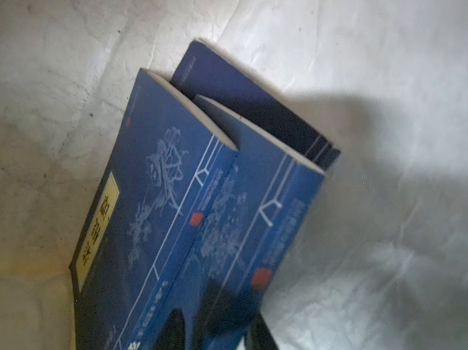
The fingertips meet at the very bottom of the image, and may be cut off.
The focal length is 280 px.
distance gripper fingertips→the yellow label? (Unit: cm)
11.8 cm.
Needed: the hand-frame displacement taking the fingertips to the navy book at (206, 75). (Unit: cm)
0.7 cm to the left / 6.2 cm up / 9.9 cm forward.
